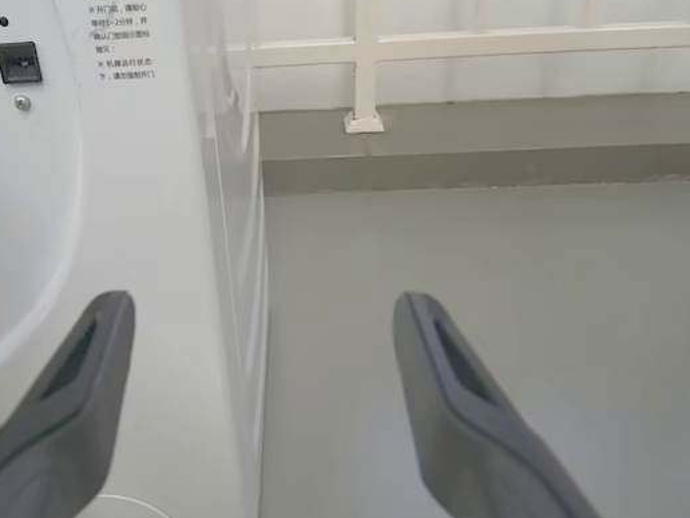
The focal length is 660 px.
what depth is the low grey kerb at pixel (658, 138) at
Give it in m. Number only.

1.132

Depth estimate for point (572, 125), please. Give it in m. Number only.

1.171

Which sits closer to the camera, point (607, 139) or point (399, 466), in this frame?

point (399, 466)

